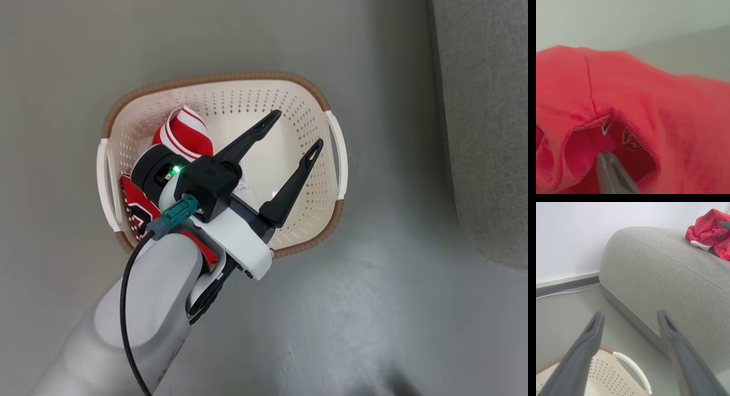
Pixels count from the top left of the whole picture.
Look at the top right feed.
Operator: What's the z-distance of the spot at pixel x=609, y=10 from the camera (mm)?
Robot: Around 600 mm.
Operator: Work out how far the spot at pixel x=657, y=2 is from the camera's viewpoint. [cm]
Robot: The spot at pixel x=657, y=2 sits about 68.3 cm away.
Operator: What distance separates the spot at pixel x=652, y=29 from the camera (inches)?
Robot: I'd say 27.3 in.
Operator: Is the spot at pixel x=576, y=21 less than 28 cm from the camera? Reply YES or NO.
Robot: NO
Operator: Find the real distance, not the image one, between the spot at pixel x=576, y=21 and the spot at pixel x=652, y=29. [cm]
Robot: roughly 20.9 cm
